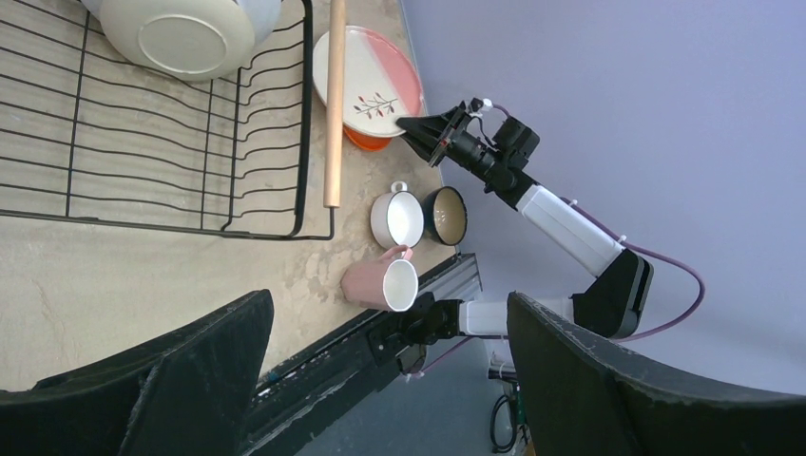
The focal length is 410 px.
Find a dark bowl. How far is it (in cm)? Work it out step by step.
Position in the image: (443, 204)
Edge pixels: (442, 187), (448, 245)
Size in pixels = sqrt((448 - 442)^2 + (245 - 187)^2) = 58 px
Real size ≈ 11.8 cm
Depth = focal length * real size / size in pixels = 410 * 11.8 / 58 = 83.4 cm
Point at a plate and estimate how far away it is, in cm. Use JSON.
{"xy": [381, 80], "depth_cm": 71.0}
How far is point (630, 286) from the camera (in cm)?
52.1
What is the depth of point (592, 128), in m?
0.77
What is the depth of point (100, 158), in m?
0.45
